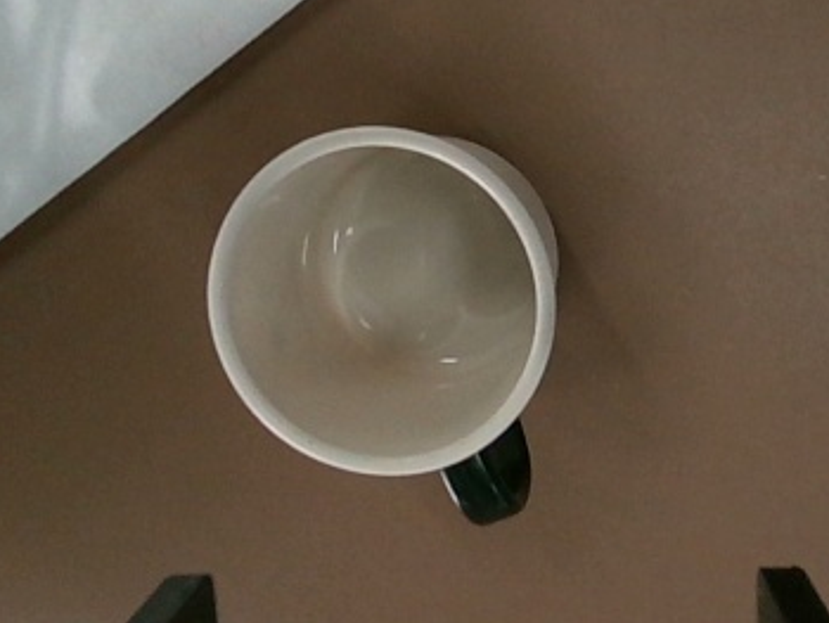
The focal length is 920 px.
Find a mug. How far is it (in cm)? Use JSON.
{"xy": [384, 264], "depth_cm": 33.1}
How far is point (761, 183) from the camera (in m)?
0.320
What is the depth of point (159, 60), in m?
0.326
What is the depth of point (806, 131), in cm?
31.6
